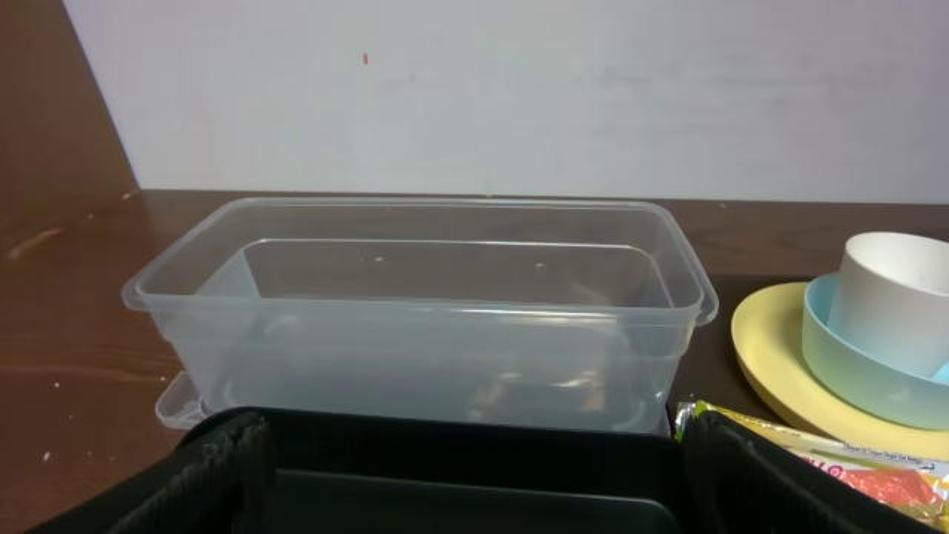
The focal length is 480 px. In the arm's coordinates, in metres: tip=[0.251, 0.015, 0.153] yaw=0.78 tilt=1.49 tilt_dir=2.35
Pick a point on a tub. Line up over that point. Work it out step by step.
Tub: at (423, 321)
Spot straight below the gripper: below the picture
Gap right in the picture ≈ -0.028 m
Gap up in the picture ≈ 0.129 m
Picture right, in the arm's axes = (cos(yaw), sin(yaw)) = (cos(0.78), sin(0.78)) = (0.711, 0.703)
Picture up, in the arm's axes = (-sin(yaw), cos(yaw)) = (-0.703, 0.711)
Move = gap right × picture right + gap up × picture up = -0.028 × (0.711, 0.703) + 0.129 × (-0.703, 0.711) = (-0.111, 0.072) m
Target = tip + move = (0.251, 0.015) + (-0.111, 0.072) = (0.140, 0.087) m
Length of the move = √((-0.111)² + 0.072²) = 0.132 m
Already lined up (within 0.02 m)? 0.132 ≥ 0.02, so no
